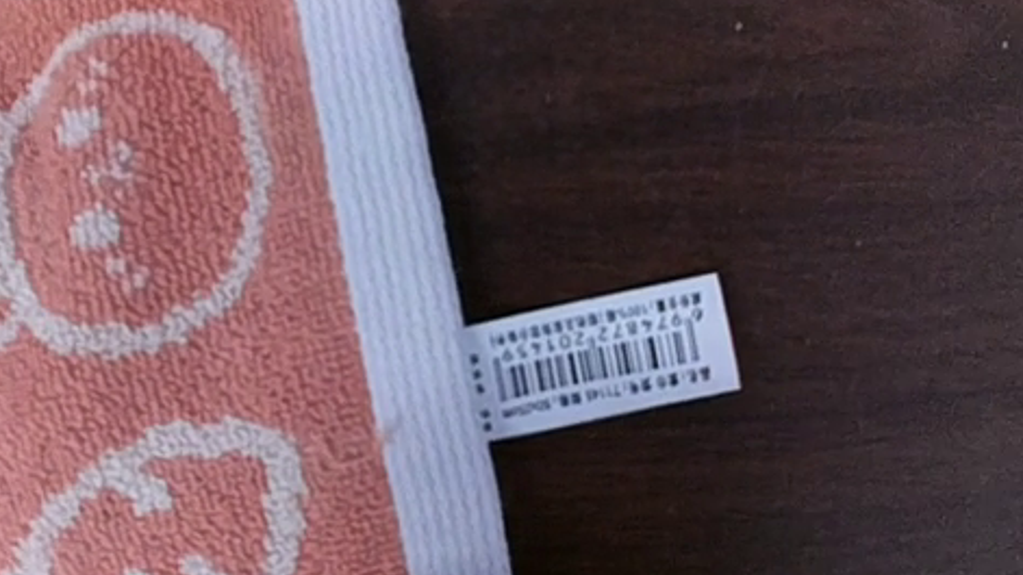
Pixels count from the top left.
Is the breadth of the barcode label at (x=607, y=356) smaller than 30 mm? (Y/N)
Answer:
Y
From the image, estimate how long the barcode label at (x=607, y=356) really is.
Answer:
I make the barcode label at (x=607, y=356) about 34 mm.
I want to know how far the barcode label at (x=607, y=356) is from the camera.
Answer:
Depth: 94 mm.
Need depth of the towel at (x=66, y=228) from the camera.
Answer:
That's 92 mm.
